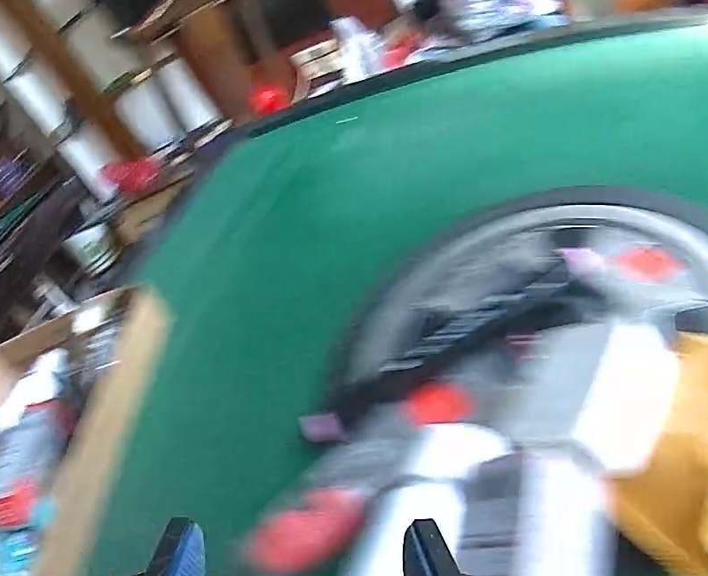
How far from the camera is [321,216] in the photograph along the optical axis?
16.57 inches

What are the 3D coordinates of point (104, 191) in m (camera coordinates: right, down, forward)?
(-1.381, -0.592, 2.847)

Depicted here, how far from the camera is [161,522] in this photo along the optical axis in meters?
0.25

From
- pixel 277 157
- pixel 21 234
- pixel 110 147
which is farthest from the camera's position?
pixel 110 147

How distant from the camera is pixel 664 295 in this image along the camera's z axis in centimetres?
21.7

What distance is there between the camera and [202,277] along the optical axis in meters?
0.44

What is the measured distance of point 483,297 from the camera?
0.27 m

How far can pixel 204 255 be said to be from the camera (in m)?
0.47

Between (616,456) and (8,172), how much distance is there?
143.06 inches

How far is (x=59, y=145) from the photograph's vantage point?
2788 mm

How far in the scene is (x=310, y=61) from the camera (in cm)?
225.7

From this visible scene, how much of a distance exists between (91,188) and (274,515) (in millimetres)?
3120

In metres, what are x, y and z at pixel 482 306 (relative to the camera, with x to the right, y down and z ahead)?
(0.063, 0.008, 0.264)

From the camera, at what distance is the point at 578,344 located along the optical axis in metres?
0.18

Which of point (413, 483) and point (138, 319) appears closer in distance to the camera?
point (413, 483)

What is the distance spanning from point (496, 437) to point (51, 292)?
6.887ft

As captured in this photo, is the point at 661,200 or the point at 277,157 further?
the point at 277,157

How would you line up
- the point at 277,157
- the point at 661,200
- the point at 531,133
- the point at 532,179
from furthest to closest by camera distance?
the point at 277,157
the point at 531,133
the point at 532,179
the point at 661,200

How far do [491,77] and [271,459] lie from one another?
0.41 meters

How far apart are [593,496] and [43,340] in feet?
1.43

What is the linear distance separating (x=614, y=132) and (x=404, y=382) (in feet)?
0.78

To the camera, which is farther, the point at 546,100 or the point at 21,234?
the point at 21,234

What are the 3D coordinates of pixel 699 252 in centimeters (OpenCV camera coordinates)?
(16.5, -2.4, 22.6)
